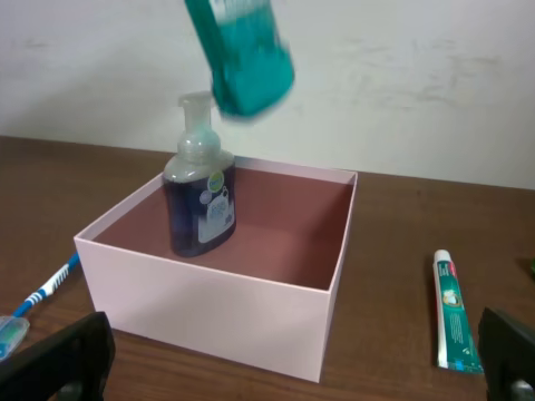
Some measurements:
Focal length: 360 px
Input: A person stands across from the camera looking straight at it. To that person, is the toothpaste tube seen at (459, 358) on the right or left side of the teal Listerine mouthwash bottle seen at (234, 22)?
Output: Left
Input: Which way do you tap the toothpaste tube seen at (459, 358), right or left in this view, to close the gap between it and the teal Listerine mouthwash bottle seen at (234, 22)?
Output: Left
